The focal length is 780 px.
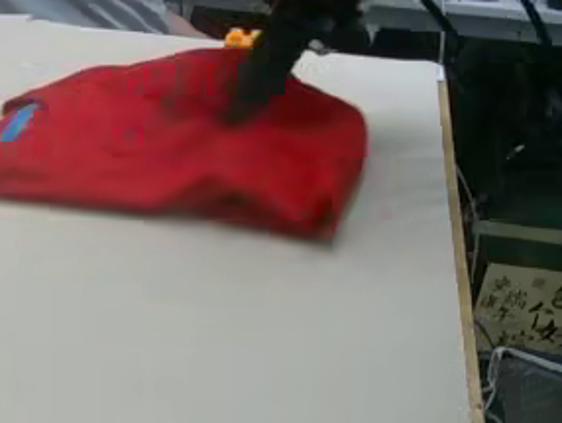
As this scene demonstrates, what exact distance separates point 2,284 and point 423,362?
16.8 cm

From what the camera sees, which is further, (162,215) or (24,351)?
(162,215)

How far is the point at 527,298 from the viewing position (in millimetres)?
1382

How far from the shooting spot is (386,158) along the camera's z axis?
474 millimetres

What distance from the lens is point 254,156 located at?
43.5 centimetres

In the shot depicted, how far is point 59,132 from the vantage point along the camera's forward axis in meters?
0.446

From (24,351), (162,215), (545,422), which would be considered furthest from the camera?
(162,215)

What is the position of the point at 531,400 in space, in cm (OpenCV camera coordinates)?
(3.0, 2.3, 9.8)

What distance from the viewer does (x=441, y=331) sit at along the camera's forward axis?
0.315 m

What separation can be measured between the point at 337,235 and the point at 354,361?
0.103 metres

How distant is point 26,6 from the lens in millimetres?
1028

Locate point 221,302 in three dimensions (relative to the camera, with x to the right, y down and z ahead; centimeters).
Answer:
(-2.4, 3.6, 31.2)

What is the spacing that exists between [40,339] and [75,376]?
27mm

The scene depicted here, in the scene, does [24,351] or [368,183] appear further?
[368,183]

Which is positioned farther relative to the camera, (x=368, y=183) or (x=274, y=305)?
(x=368, y=183)

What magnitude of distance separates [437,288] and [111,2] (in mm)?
806

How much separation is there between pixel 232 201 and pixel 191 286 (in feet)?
0.274

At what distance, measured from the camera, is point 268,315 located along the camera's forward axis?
30.8 centimetres

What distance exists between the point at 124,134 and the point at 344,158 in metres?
0.125

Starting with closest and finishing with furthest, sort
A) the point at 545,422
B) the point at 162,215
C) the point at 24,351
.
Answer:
1. the point at 545,422
2. the point at 24,351
3. the point at 162,215

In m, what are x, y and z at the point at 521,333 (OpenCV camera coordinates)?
(0.411, 0.214, 1.409)

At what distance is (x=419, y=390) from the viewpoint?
276mm

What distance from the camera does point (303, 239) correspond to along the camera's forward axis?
1.226 feet
